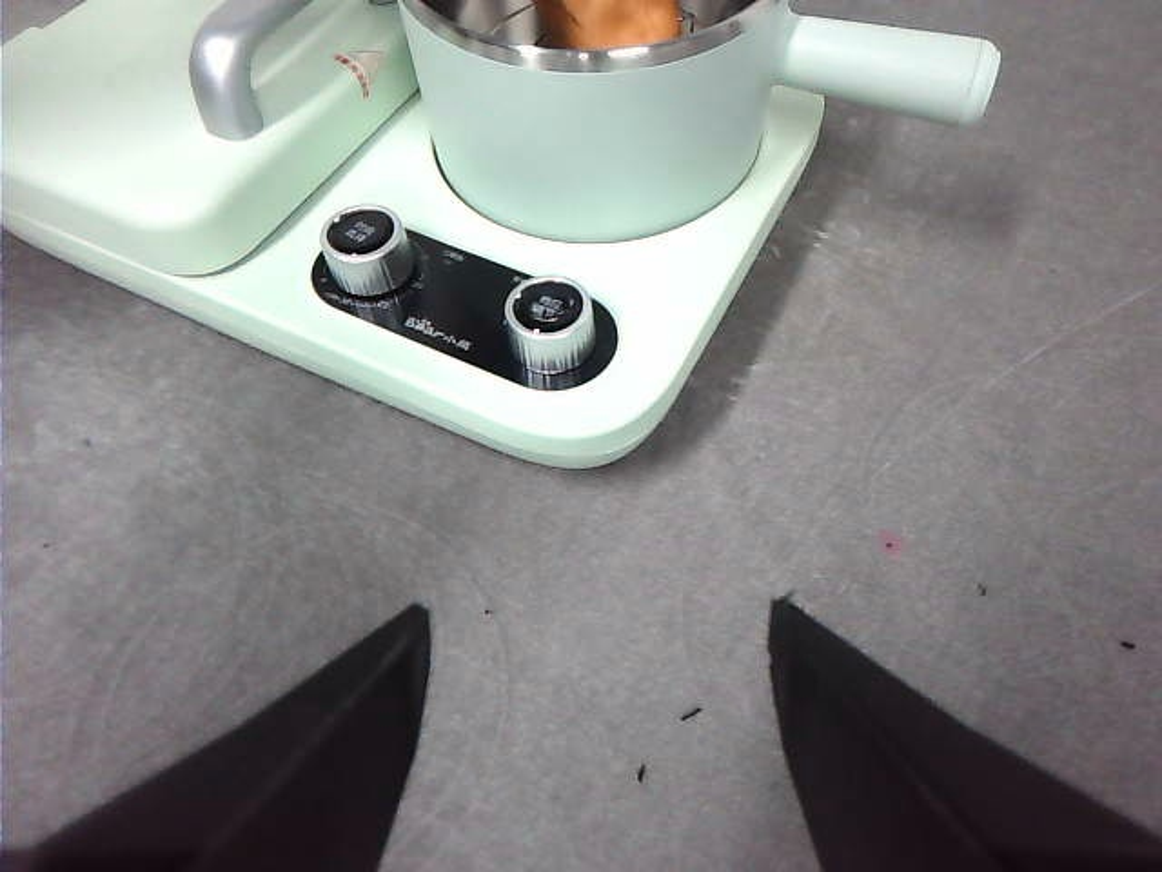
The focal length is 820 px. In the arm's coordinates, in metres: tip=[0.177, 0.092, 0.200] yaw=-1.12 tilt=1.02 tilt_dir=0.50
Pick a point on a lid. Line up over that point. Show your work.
Lid: pixel (115, 164)
Going straight down, the gripper lands at: (640, 861)
Gap right in the image ≈ -0.203 m
Gap up in the image ≈ 0.238 m
Image right, in the arm's axes = (cos(yaw), sin(yaw)) = (cos(-1.12), sin(-1.12)) = (0.436, -0.900)
Image up, in the arm's axes = (-sin(yaw), cos(yaw)) = (0.900, 0.436)
Move = gap right · image right + gap up · image up = -0.203 · (0.436, -0.900) + 0.238 · (0.900, 0.436) = (0.126, 0.286) m
Target = tip + move = (0.177, 0.092) + (0.126, 0.286) = (0.303, 0.378) m
Distance to move = √(0.126² + 0.286²) = 0.313 m
Lined up to begin with (within 0.02 m)? 0.313 ≥ 0.02, so no
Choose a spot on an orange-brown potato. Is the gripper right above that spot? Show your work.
Orange-brown potato: pixel (600, 28)
Going straight down, the gripper lands at: (640, 861)
Gap right in the image ≈ -0.004 m
Gap up in the image ≈ 0.283 m
Image right, in the arm's axes = (cos(yaw), sin(yaw)) = (cos(-1.12), sin(-1.12)) = (0.436, -0.900)
Image up, in the arm's axes = (-sin(yaw), cos(yaw)) = (0.900, 0.436)
Move = gap right · image right + gap up · image up = -0.004 · (0.436, -0.900) + 0.283 · (0.900, 0.436) = (0.253, 0.127) m
Target = tip + move = (0.177, 0.092) + (0.253, 0.127) = (0.430, 0.219) m
Distance to move = √(0.253² + 0.127²) = 0.283 m
Lined up (within 0.02 m)? 0.283 ≥ 0.02, so no
